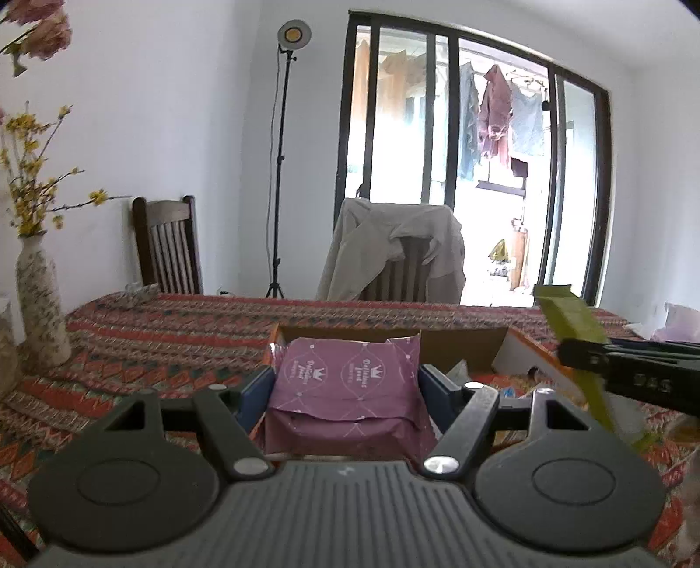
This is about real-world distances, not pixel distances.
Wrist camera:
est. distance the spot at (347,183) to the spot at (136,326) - 1.76 m.
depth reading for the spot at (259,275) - 1.97 m.
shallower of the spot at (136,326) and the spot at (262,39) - The spot at (136,326).
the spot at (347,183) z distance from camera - 2.05 m.
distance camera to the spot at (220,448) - 0.06 m.
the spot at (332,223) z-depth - 2.01 m.
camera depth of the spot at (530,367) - 0.37 m.
